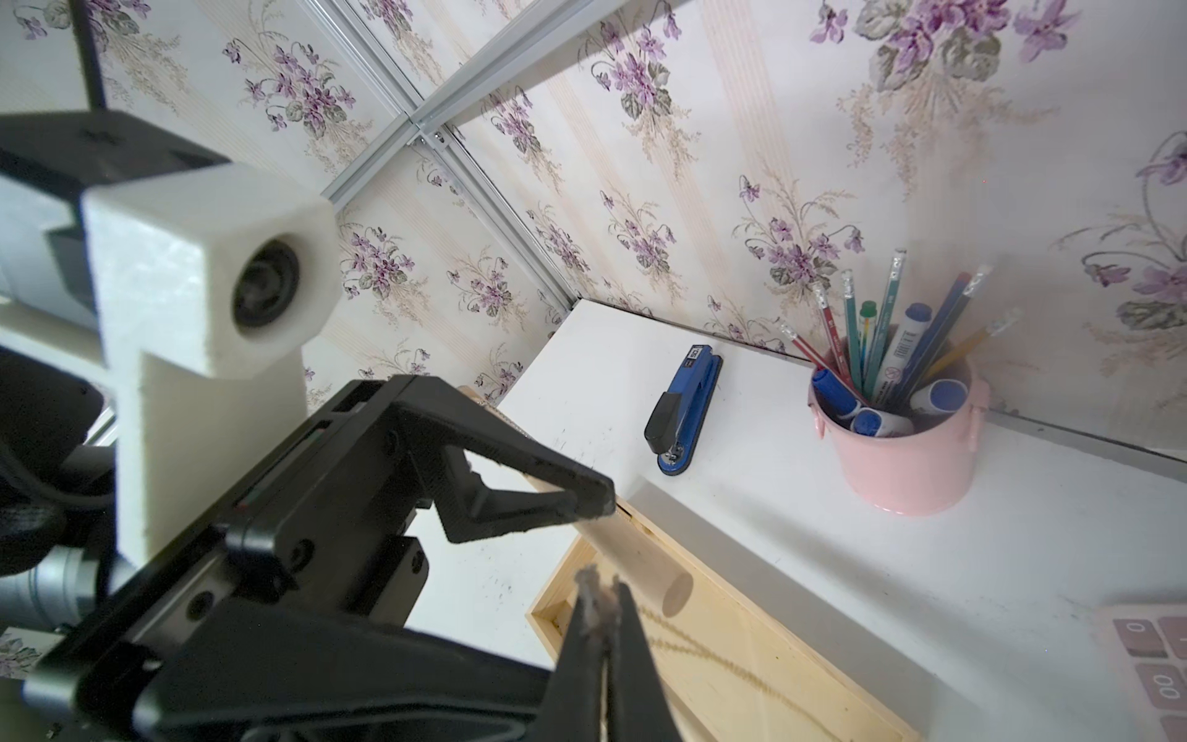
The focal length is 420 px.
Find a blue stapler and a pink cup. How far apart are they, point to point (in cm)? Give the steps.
Blue stapler: pixel (677, 415), depth ≈ 46.5 cm
Pink cup: pixel (912, 472), depth ≈ 28.7 cm
Difference across the image ≈ 12.8 cm
Depth difference = 46.5 - 28.7 = 17.8 cm
Distance = sqrt(difference across the image^2 + depth difference^2) = sqrt(12.8^2 + 17.8^2) = 21.9 cm
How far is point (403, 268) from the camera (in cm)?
71.2
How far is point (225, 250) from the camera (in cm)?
6.7
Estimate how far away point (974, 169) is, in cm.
24.9
